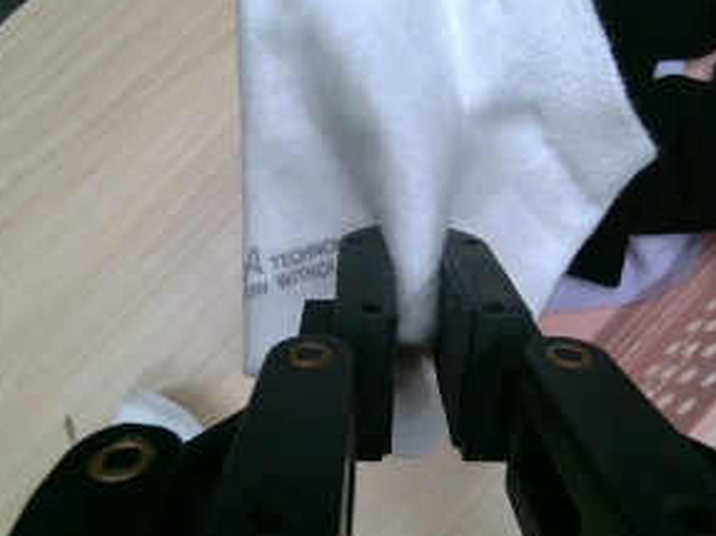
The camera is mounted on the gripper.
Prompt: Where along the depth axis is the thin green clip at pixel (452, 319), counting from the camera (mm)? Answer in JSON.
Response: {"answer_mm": null}

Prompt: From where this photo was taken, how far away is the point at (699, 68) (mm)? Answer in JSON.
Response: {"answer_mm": 299}

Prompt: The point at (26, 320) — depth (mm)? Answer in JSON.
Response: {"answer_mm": 314}

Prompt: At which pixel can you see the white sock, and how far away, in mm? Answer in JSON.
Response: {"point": [430, 113], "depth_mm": 110}

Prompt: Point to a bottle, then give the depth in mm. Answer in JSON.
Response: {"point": null, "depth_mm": null}

